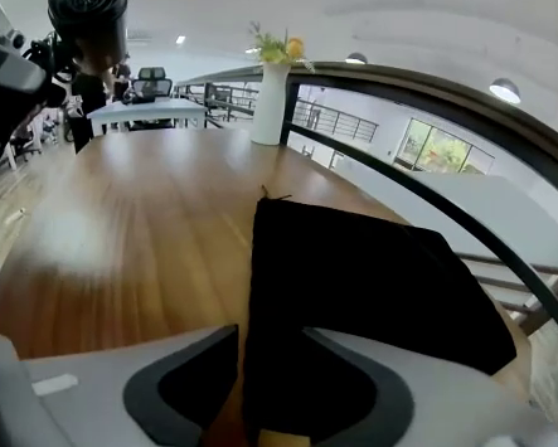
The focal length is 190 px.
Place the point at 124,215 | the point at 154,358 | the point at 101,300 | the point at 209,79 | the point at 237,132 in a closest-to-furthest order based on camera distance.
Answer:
the point at 154,358 < the point at 101,300 < the point at 124,215 < the point at 237,132 < the point at 209,79

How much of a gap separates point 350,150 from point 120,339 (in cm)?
64.6

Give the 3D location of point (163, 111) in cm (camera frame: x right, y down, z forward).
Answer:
(-80.3, -80.4, 112.3)

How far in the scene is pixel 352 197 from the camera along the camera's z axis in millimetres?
393

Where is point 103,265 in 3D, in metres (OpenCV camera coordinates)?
(-0.171, 0.039, 0.143)

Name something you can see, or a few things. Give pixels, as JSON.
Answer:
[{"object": "cloth bag", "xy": [374, 271]}]

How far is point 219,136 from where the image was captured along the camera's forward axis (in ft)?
1.961

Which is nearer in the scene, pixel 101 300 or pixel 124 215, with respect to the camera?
pixel 101 300

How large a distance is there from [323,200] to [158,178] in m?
0.299

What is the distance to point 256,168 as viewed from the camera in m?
0.413

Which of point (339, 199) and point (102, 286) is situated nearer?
point (102, 286)

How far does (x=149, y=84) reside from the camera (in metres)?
1.968

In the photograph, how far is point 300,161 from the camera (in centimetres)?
52.1

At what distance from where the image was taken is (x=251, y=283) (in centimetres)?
17.0

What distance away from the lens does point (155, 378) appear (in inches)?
1.84

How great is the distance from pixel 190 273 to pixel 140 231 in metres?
0.092

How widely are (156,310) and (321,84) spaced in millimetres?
724

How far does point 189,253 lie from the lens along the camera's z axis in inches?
7.22
